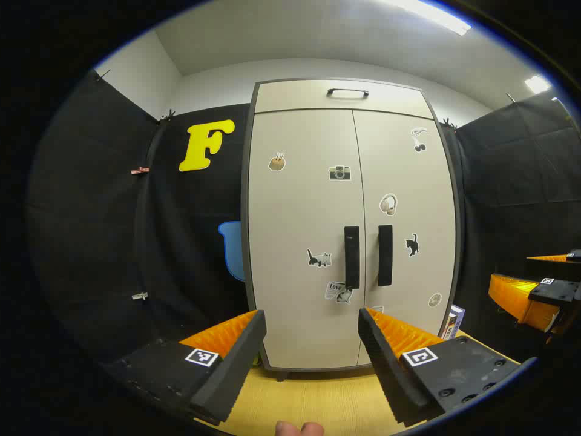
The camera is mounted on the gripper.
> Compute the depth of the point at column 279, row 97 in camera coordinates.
The camera is 0.442 metres from the point at column 279, row 97.
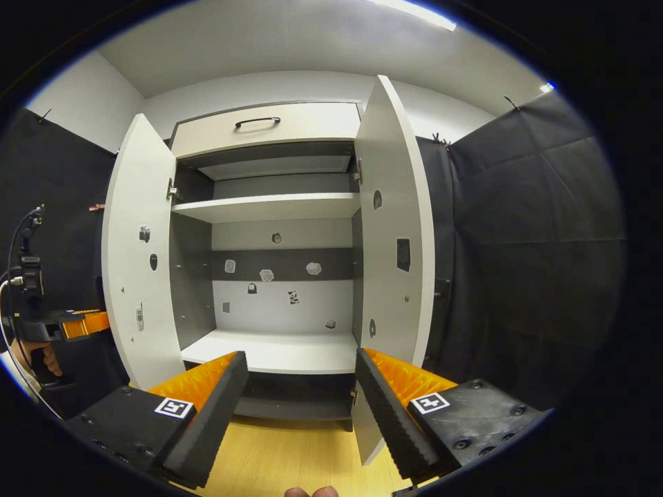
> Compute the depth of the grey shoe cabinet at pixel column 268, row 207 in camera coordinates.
The camera is 0.539 metres from the grey shoe cabinet at pixel column 268, row 207.
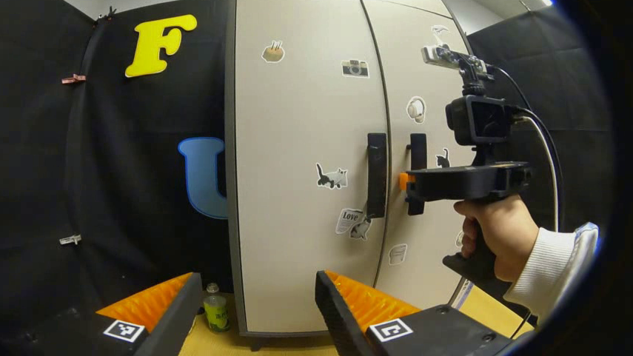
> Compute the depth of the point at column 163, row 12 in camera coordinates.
The camera is 0.603 metres from the point at column 163, row 12.
